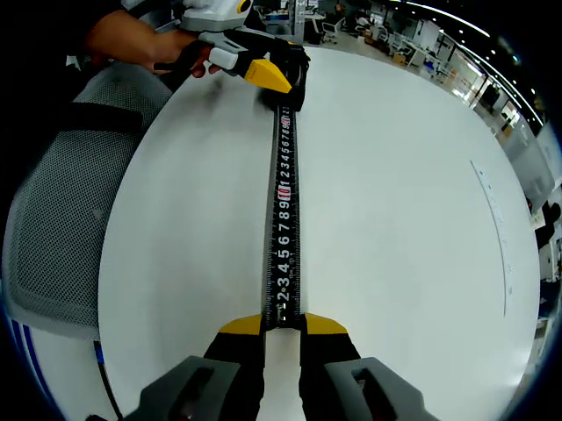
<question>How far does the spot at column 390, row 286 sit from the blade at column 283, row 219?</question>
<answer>11.2 centimeters.</answer>
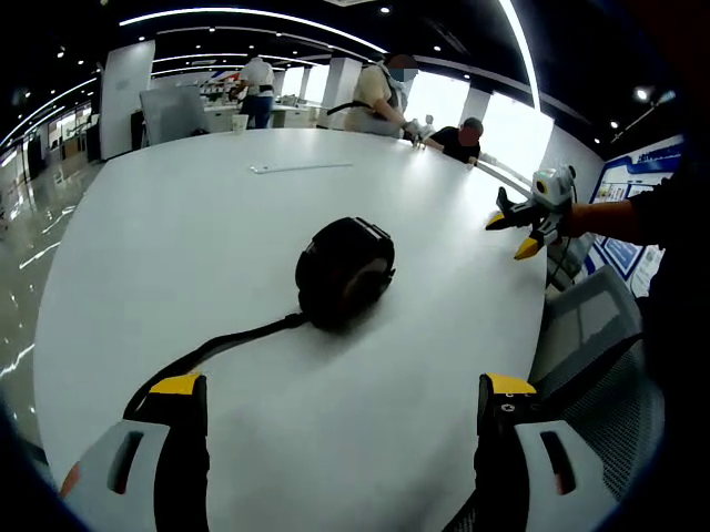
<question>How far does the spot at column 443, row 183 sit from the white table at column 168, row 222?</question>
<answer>75.7 centimeters.</answer>
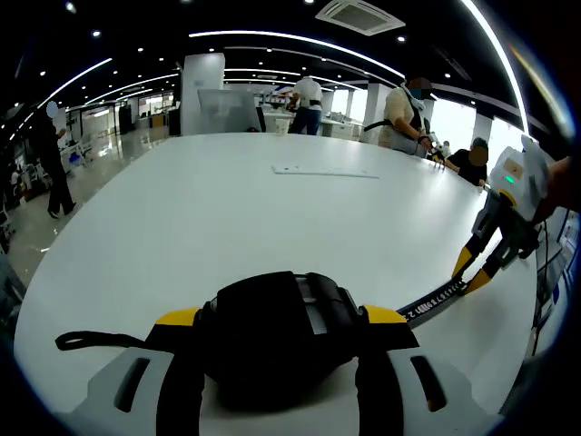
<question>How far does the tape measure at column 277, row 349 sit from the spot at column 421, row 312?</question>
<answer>18.7 centimeters.</answer>
